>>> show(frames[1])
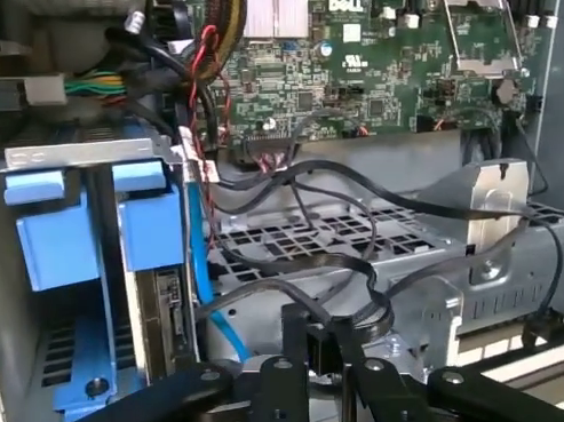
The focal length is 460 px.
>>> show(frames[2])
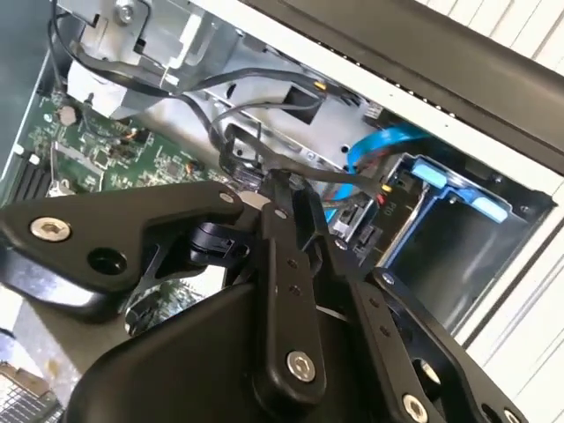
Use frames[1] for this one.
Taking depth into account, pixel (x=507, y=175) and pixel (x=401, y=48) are 0.119 metres apart.
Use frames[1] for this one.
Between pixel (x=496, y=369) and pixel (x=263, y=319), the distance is 0.127 metres.
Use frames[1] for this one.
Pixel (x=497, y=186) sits 0.298 metres from the camera.
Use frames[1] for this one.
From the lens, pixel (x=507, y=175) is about 0.299 metres away.
